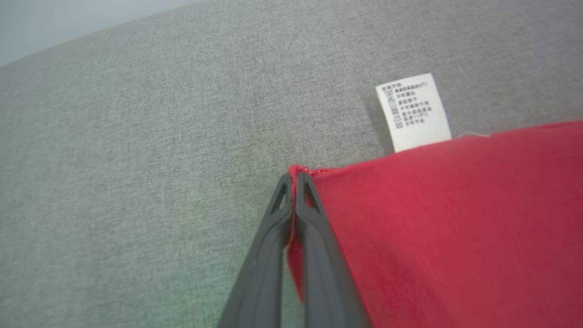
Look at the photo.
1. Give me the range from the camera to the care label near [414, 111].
around 4.2 in
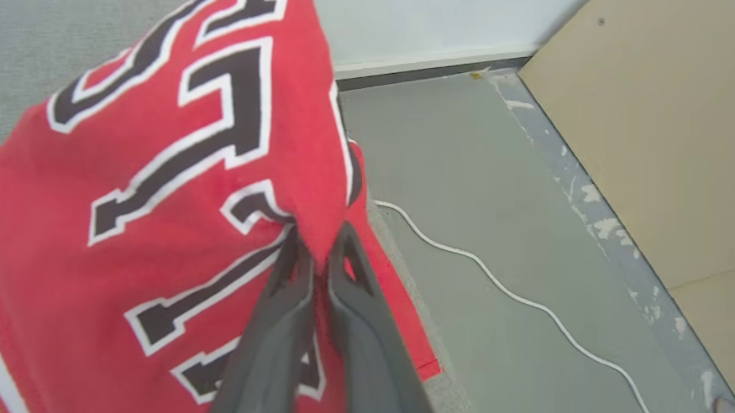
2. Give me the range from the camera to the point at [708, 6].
around 28.3 in
